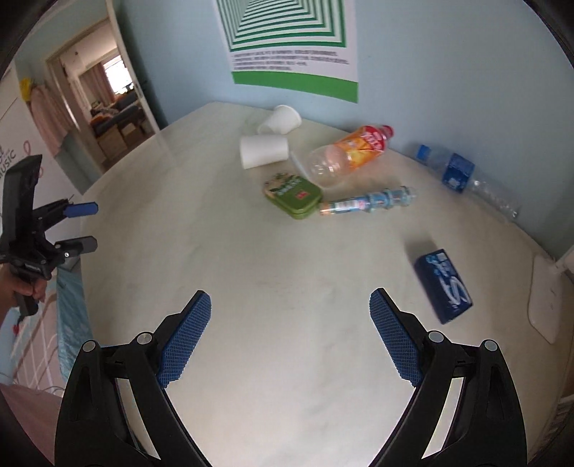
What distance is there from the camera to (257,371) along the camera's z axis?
0.682 ft

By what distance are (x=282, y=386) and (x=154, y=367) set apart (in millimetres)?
183

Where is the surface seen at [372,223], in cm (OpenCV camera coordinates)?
(12.1, -1.6, 30.5)

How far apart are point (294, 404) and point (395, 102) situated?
0.507 metres

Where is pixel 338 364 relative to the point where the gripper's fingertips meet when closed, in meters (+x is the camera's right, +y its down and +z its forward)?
(0.051, 0.103, 0.073)

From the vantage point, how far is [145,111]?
1.236 meters

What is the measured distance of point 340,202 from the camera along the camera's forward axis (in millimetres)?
302

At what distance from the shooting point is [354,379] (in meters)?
0.189

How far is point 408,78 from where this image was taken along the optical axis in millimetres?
280

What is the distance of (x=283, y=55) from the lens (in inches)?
16.72

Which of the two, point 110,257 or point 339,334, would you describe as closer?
point 339,334

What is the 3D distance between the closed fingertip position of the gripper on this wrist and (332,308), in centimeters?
13.2

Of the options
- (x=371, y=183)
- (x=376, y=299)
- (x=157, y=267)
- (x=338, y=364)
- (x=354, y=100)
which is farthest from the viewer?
(x=354, y=100)

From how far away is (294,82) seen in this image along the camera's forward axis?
0.477 metres

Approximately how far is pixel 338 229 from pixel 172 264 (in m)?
0.258

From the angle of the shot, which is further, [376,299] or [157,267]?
[157,267]

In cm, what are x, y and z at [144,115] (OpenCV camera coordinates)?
(-260.1, -211.5, 284.9)

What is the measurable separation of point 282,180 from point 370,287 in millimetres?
211

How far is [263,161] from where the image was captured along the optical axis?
391 mm

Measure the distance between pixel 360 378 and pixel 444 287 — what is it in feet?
0.466

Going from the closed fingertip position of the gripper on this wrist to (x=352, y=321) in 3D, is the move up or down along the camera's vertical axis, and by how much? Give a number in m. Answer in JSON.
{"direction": "down", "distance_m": 0.062}

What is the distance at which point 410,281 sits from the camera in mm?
244

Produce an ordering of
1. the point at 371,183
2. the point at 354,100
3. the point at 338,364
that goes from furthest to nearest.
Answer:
the point at 354,100 > the point at 371,183 > the point at 338,364

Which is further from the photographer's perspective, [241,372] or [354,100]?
[354,100]

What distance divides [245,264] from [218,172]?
0.773 feet

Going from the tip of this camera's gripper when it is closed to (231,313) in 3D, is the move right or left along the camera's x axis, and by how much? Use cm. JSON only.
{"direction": "left", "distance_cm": 7.3}

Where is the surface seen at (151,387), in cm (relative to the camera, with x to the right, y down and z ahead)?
(-4.2, 4.7, 4.5)
